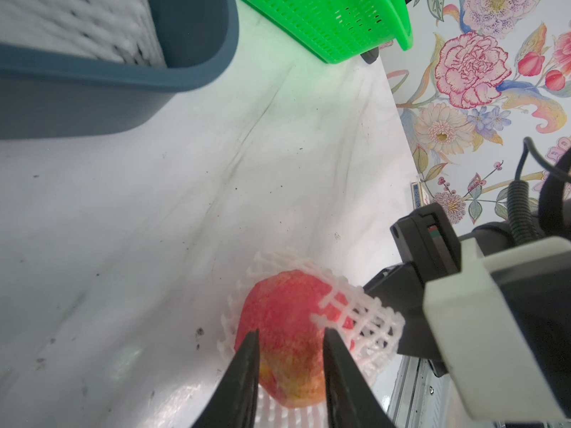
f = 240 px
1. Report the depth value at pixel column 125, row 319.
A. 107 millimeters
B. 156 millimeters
A.
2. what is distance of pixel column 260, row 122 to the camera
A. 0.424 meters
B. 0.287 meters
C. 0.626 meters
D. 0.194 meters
D.
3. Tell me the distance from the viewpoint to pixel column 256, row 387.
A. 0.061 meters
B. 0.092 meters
B.
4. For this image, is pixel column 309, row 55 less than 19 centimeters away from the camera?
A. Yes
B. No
B.
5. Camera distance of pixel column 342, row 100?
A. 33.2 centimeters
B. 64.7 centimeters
A.
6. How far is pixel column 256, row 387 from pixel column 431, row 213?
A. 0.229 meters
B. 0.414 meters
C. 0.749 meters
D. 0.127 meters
D.
